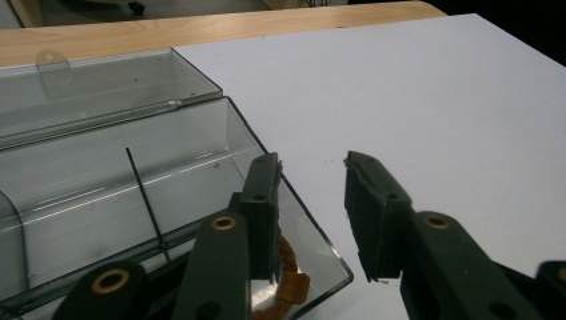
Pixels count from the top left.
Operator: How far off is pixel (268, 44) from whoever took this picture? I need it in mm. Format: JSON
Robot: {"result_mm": 304}
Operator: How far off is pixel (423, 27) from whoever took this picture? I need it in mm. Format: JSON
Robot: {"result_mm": 410}
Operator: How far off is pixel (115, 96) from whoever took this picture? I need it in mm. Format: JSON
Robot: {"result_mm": 214}
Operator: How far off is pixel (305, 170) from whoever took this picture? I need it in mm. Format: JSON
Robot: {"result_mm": 203}
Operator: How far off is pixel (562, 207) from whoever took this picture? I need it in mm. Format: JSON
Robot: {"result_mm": 226}
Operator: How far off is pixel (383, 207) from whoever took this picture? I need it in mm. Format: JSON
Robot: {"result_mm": 71}
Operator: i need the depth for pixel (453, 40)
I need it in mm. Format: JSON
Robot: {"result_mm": 398}
